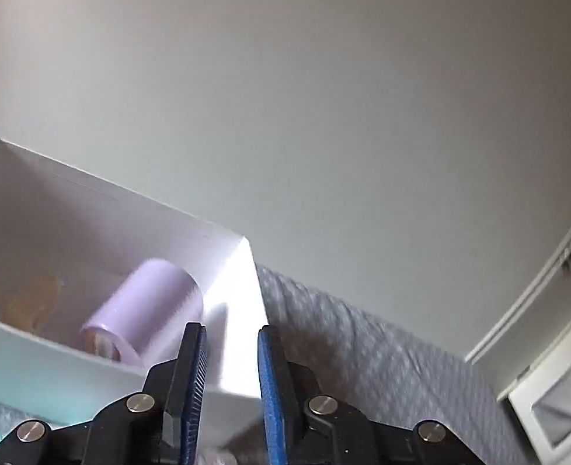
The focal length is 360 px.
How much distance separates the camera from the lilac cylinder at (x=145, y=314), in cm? The distance between the lens and the lilac cylinder at (x=145, y=314) is 35.8 cm.
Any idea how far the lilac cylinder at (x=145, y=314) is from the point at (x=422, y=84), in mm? The point at (x=422, y=84) lies at a distance from the lilac cylinder at (x=145, y=314) of about 1166 mm.
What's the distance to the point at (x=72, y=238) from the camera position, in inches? The camera is separated from the point at (x=72, y=238) by 15.9 in.
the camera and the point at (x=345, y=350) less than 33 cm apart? Nope.
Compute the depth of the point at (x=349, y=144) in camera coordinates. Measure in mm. Measured from the camera, the point at (x=349, y=144) is 1168 mm away.
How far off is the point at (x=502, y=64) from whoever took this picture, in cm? Along the camera's viewing axis, the point at (x=502, y=64) is 115.5 cm out.
